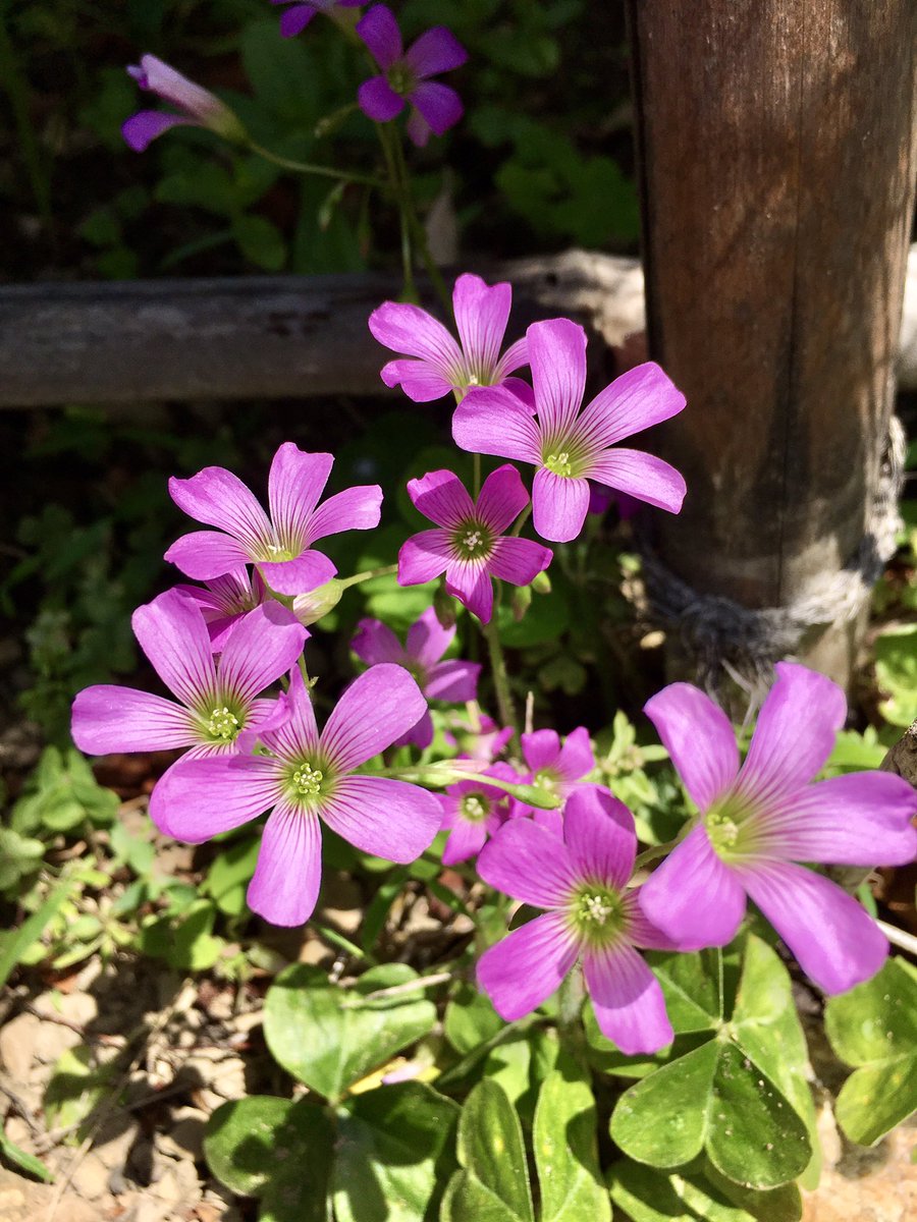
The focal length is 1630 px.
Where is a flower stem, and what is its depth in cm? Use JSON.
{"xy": [316, 167], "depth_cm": 27.6}
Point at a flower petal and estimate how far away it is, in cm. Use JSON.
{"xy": [793, 732], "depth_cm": 20.5}
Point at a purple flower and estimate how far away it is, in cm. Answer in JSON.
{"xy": [310, 792], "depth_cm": 22.2}
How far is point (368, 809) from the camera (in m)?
0.22
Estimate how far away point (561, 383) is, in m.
0.23
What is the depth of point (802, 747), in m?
0.20
